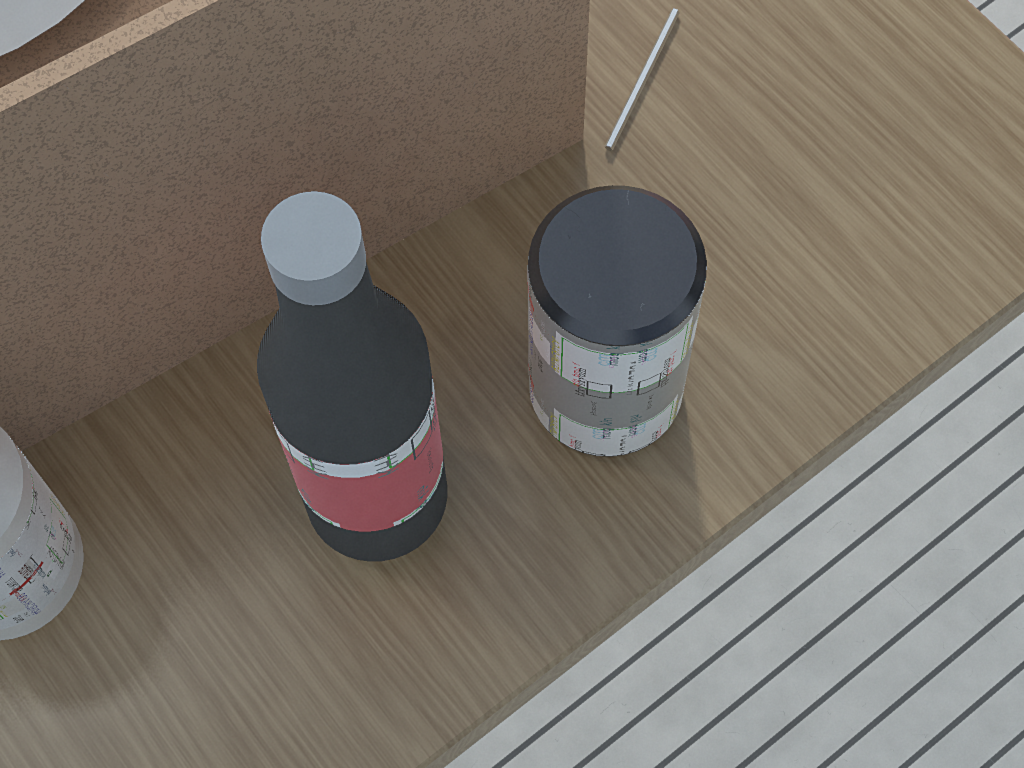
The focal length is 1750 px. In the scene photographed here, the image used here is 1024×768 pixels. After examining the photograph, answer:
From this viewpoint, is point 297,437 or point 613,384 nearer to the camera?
point 297,437

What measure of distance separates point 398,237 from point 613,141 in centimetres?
10.8

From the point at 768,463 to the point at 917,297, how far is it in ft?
0.342

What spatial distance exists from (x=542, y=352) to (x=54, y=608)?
0.741 feet

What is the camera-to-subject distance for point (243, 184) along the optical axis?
0.671 meters

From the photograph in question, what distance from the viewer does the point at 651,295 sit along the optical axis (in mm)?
635

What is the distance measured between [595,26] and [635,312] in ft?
0.789

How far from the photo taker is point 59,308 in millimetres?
669

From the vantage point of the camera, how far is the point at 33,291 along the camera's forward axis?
65.0 centimetres

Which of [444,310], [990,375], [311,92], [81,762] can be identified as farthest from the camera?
[990,375]

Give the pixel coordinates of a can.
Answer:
(612, 317)

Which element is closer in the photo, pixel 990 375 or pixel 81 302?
pixel 81 302

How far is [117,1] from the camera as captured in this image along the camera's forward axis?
0.832m

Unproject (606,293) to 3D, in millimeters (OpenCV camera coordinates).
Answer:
(34, -33, 636)

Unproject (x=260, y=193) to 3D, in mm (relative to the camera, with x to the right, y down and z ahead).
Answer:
(-98, -74, 683)

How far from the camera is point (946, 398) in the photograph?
1597 mm

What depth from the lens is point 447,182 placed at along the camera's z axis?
0.763 m

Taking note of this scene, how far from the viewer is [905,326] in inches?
30.04
